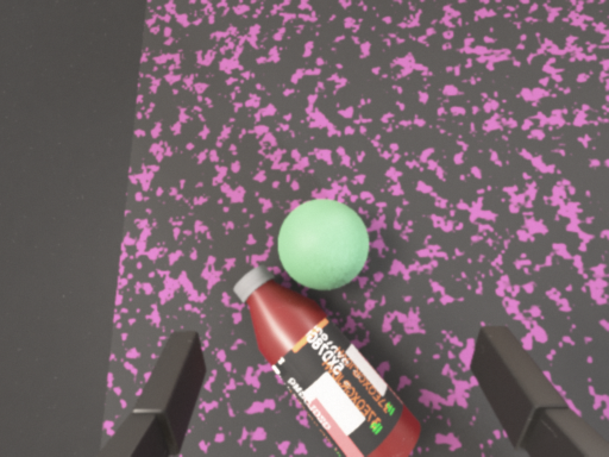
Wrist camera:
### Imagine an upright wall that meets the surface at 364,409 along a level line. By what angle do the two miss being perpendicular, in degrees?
About 19°.

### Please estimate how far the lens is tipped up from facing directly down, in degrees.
About 15°.

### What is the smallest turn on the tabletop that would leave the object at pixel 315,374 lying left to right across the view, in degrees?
About 49°.

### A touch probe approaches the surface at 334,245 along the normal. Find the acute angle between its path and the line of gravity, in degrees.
About 22°.

